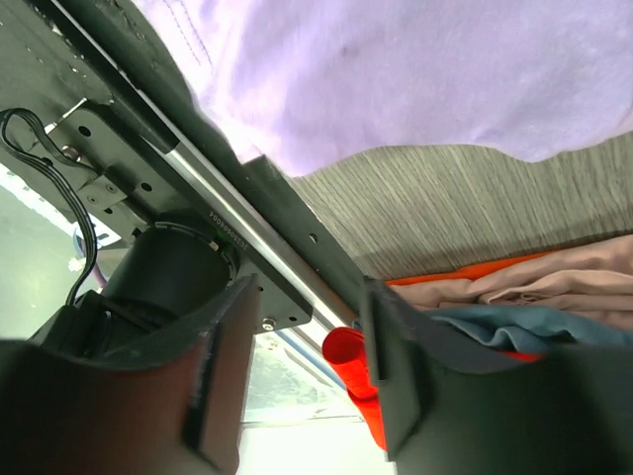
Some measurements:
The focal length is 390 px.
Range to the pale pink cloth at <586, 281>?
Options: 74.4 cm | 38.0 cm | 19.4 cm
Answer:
19.4 cm
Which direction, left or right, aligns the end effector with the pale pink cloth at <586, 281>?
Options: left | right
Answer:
right
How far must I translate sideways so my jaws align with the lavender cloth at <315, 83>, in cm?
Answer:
right 0.1 cm
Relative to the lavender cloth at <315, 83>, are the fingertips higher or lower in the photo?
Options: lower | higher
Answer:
lower
